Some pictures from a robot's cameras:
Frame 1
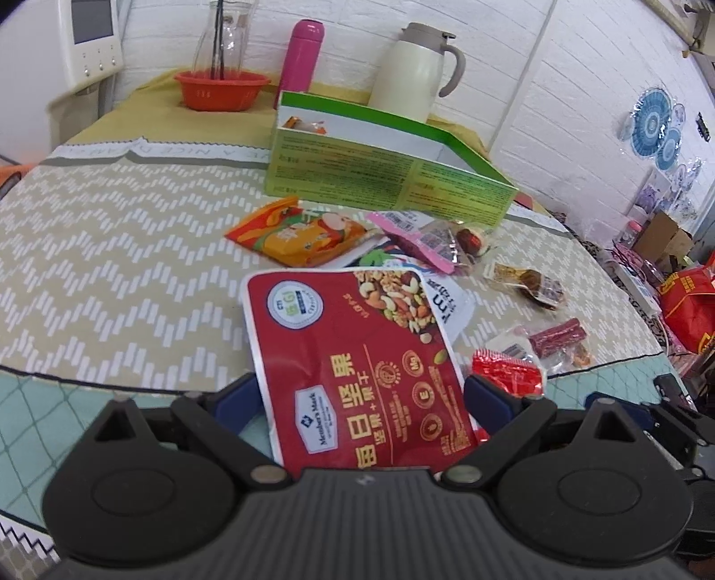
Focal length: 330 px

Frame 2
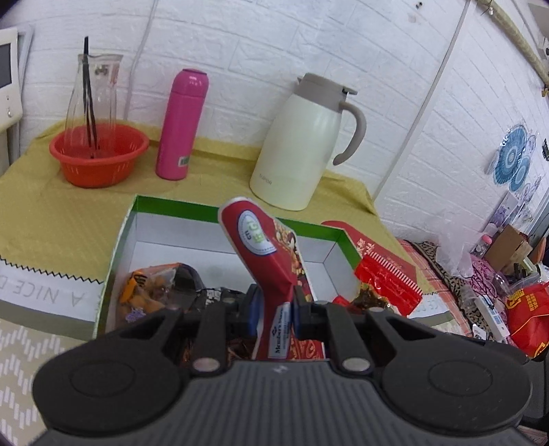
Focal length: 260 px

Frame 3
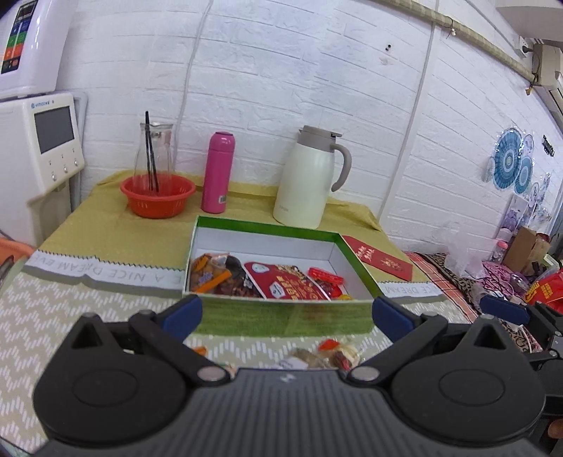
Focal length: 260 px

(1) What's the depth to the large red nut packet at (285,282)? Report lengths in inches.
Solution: 15.5in
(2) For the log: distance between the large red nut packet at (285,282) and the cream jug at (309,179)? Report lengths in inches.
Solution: 12.5in
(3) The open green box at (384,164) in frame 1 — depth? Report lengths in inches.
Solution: 11.9in
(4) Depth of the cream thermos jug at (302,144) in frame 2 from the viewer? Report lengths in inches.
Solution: 17.1in
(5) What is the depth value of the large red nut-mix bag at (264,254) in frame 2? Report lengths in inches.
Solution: 4.2in
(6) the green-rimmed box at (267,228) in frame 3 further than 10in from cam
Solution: yes
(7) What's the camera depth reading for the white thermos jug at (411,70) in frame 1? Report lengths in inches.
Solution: 21.3in
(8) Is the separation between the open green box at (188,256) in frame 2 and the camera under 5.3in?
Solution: no
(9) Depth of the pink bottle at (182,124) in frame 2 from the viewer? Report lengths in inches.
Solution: 15.0in
